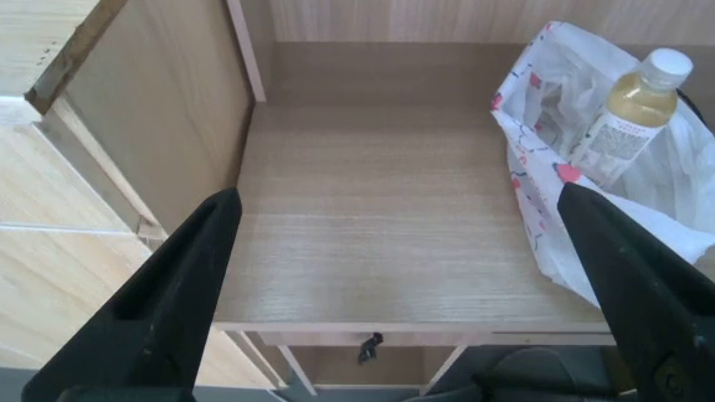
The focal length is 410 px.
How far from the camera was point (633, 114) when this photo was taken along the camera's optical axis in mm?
408

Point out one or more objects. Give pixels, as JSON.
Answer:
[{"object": "bag", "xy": [559, 148]}]

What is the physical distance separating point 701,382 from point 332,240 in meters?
0.408

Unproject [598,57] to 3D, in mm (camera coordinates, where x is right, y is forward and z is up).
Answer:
(305, 520, 180)

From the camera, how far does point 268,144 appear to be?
0.552m

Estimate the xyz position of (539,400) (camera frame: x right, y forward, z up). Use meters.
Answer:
(0.464, 1.017, -0.507)

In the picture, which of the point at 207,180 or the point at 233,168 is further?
the point at 233,168

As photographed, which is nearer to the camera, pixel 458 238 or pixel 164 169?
pixel 164 169

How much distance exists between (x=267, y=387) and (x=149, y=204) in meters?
0.770

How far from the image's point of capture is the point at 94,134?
0.920ft

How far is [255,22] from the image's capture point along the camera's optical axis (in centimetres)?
54.2

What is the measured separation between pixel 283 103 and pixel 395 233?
263 millimetres

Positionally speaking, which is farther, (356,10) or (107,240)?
(356,10)

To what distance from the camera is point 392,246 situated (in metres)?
0.465

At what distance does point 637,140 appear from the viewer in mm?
426

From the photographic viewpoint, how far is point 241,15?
1.605 ft

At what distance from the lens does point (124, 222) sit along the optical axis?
338 mm

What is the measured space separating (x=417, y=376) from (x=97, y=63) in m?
0.897
